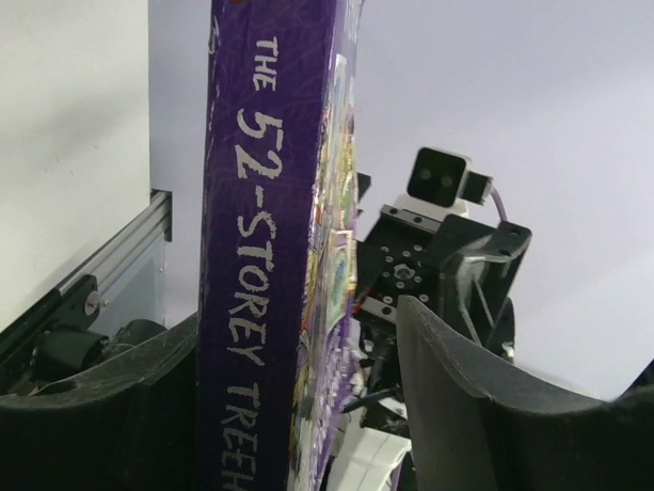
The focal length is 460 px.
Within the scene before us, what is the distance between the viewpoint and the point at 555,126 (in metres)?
0.64

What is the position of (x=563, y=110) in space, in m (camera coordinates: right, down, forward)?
(0.324, -0.184, 0.621)

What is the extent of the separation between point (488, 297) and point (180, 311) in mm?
687

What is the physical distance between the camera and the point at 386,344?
379 millimetres

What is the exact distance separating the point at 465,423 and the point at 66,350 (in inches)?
19.77

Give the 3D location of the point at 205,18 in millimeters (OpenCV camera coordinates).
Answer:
(-155, -289, 594)

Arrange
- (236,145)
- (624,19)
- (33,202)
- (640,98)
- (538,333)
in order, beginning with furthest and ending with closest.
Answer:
(538,333) > (640,98) > (624,19) > (33,202) > (236,145)

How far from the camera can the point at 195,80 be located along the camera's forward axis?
2.079 feet

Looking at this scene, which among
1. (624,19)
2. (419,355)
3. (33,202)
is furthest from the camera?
(624,19)

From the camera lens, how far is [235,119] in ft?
0.24

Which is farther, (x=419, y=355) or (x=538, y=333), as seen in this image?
(x=538, y=333)

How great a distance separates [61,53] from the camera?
0.43 m

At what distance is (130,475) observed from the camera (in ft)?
0.23

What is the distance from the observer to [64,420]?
0.05 m

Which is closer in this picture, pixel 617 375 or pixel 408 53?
pixel 408 53

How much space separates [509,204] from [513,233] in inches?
16.99

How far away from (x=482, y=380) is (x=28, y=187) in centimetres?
46.8

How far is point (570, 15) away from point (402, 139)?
0.25 meters

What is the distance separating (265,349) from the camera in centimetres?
8.2

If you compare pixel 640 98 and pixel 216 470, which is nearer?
pixel 216 470

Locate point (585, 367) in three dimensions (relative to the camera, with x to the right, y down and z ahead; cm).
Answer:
(50.8, 24.0, 88.6)

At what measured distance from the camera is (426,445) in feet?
0.35

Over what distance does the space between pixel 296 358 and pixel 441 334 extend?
0.126 feet
